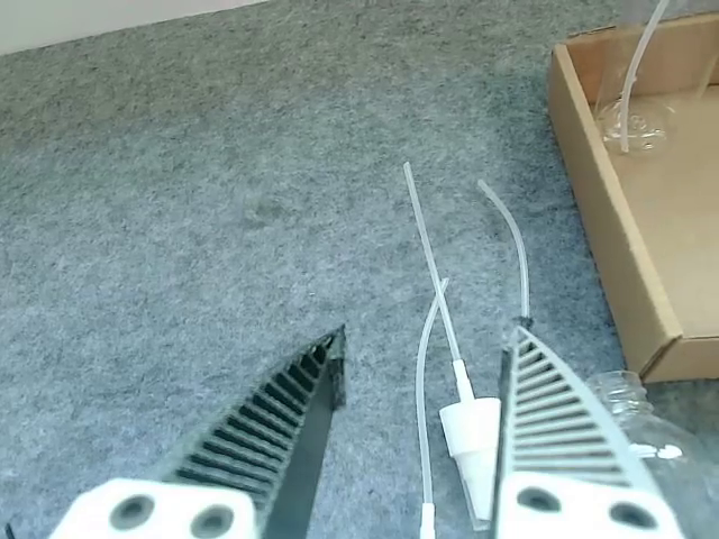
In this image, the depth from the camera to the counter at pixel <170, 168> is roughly twenty-nine centimetres.
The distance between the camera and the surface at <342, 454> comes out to twenty centimetres.
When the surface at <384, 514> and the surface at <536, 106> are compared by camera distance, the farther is the surface at <536, 106>.
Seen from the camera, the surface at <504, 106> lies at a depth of twenty-seven centimetres.
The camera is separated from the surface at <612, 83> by twenty-four centimetres.
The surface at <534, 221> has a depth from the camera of twenty-three centimetres.
